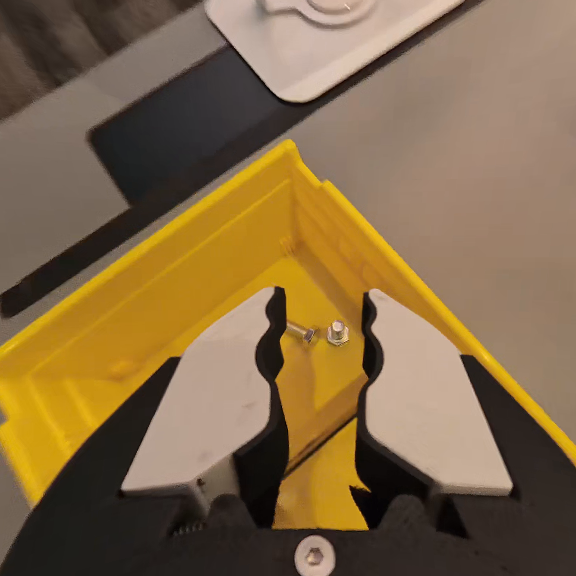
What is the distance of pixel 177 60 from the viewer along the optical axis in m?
0.376

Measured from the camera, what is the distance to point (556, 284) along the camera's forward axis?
0.253 meters

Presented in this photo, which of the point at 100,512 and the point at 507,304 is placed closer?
the point at 100,512

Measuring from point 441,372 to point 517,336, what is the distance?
218 mm

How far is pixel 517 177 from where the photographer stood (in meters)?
0.284

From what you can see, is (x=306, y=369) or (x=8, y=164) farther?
(x=8, y=164)

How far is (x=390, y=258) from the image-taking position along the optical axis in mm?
178

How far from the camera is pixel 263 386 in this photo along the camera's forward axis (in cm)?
8.3

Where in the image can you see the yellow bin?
(180,260)

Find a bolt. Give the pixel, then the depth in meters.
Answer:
[338, 333], 0.246 meters

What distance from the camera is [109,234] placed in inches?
13.01

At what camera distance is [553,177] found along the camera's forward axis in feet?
0.914

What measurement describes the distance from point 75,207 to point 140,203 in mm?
61

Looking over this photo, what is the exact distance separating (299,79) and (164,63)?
0.454 ft

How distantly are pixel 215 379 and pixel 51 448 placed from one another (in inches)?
6.47

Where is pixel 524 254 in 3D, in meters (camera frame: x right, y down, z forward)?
(0.195, -0.027, 0.265)

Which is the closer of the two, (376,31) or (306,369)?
(306,369)

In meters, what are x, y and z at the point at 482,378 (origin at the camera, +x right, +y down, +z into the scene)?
(0.049, 0.022, 0.079)

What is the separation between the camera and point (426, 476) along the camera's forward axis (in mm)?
59
